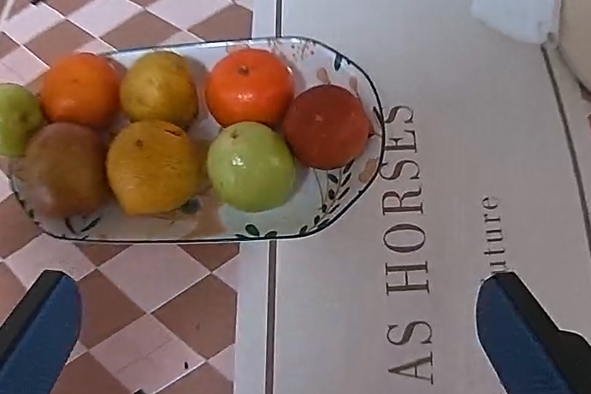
The displacement taking the oblong floral plate at [321, 197] to the brownish fruit at [325, 126], expressed in the camera's left/right, up/down and forward/back, is 0.0 inches to the right, 1.8 inches up and 0.9 inches back.
Shifting the dull yellow round fruit at [154, 157] onto where the brownish fruit at [325, 126] is means going, along the camera's axes, 4.1 inches to the right, 0.7 inches up and 0.4 inches forward.
